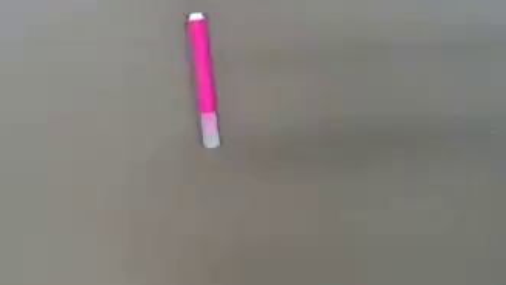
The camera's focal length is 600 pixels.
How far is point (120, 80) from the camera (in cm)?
59.1
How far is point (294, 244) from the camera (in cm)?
62.8
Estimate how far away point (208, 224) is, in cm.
62.2
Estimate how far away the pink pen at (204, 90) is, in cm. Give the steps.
Physical span ≈ 13.5 cm
Edges: (196, 12), (211, 148)
Span in the image = √((211 − 196)² + (148 − 12)²) = 137 px
Distance from the camera = focal length × physical span / span in the image = 600 × 13.5 / 137 = 59.1 cm
